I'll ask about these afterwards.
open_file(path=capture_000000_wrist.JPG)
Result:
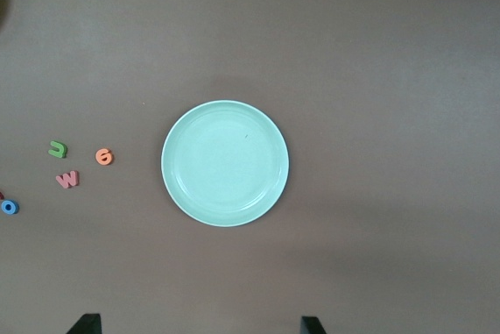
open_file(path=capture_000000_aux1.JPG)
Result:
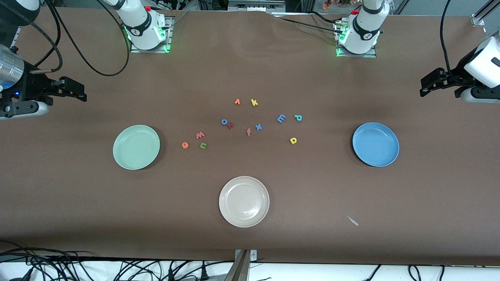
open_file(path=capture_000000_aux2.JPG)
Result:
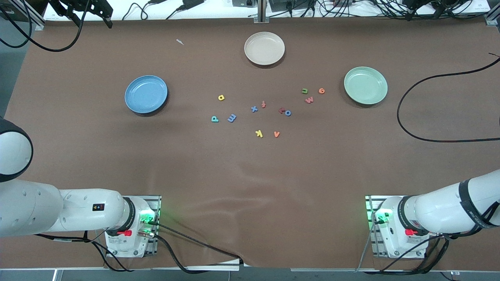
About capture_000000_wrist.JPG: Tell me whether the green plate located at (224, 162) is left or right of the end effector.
right

